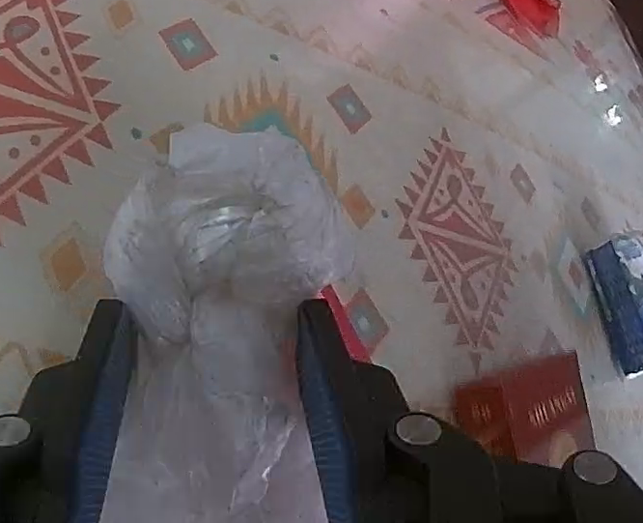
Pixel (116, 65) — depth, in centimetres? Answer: The camera is 17.7 cm from pixel (116, 65).
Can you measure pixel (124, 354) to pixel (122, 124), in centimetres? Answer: That's roughly 9.2 cm.
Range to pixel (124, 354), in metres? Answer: Around 0.105 m.
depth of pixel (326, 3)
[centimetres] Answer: 25.7 cm from the camera.
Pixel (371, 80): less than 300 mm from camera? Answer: Yep
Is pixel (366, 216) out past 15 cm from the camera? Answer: Yep
